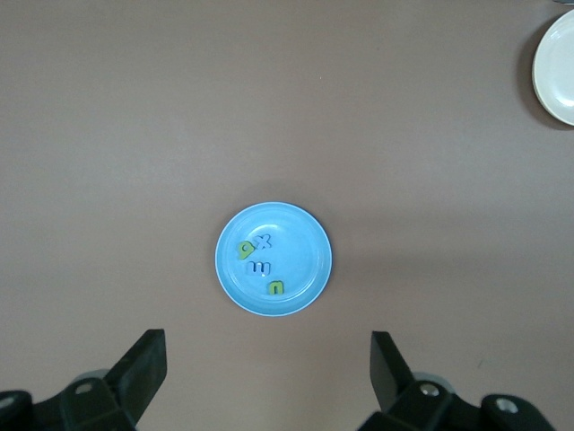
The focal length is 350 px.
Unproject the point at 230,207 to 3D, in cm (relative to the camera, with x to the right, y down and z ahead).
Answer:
(-10.5, -2.0, 61.1)

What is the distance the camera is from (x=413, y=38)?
1.942 ft

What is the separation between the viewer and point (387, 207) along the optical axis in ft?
2.025

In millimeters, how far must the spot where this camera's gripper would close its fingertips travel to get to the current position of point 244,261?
455

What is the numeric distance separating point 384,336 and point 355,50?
566 mm

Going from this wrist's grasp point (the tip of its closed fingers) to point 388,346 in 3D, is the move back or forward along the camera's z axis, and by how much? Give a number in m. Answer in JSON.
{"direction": "back", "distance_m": 0.032}

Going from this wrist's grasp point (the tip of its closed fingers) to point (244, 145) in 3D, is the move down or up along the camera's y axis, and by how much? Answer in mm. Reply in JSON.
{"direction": "up", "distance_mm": 189}

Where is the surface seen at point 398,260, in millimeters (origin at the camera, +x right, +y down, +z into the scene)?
(196, 75, 626)

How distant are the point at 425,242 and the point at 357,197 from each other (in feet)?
0.490

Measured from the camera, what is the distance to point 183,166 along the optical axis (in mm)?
602

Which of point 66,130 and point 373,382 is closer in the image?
point 373,382

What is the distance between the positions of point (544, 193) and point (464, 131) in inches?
7.44

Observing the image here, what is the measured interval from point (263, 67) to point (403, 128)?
264 mm

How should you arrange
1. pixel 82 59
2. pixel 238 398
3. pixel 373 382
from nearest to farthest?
pixel 373 382, pixel 82 59, pixel 238 398

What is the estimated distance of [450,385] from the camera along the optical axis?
2.135ft

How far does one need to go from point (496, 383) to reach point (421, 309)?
0.210 metres

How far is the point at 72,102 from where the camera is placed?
58.8 cm

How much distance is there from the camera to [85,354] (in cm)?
63.0

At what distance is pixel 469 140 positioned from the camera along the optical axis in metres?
0.610

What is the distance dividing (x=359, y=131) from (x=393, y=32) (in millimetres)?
176

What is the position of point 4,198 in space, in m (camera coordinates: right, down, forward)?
(-0.497, -0.035, 0.599)

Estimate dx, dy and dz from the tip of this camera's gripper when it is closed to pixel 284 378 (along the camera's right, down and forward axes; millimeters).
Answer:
(1, 233, 479)

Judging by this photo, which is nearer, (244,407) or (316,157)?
(316,157)

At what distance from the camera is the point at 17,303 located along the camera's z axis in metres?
0.617

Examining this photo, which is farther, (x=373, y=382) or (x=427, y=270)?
(x=427, y=270)

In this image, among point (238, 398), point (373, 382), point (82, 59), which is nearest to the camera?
point (373, 382)

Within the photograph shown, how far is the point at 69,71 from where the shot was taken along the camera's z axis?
583mm
